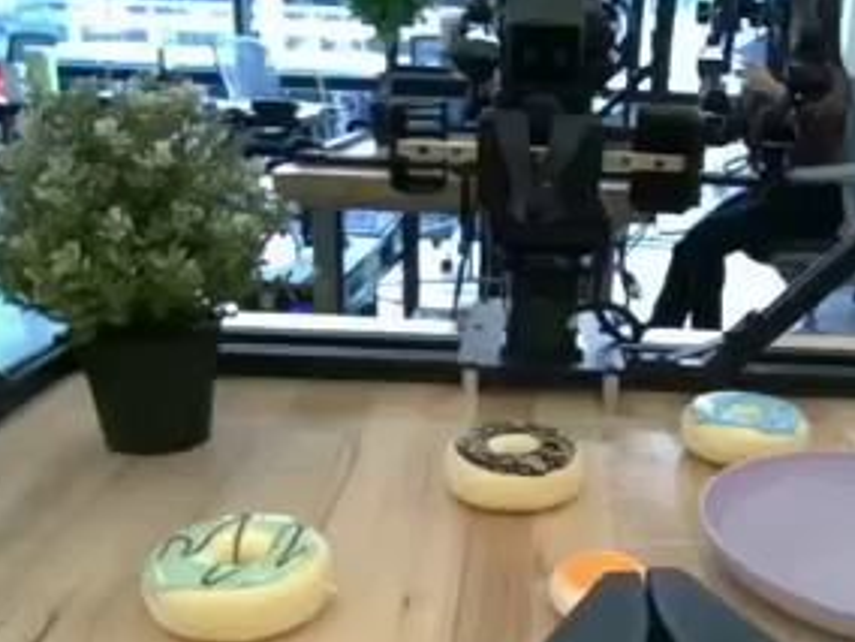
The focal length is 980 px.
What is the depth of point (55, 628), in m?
0.420
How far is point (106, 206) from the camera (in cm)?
49.1
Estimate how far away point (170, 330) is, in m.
0.549
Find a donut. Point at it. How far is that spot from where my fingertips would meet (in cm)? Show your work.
Where the fingertips would meet: at (651, 623), depth ≈ 11.0 cm
Donut: at (236, 586), depth ≈ 40.6 cm
Ahead = object depth - fingertip depth = 40.6 - 11.0 = 29.6 cm
Right of the fingertips ≈ -14.6 cm
Down from the fingertips ≈ 3.7 cm
Straight-line distance = √(ahead² + right² + down²) = √(29.6² + (-14.6)² + 3.7²) = 33.2 cm
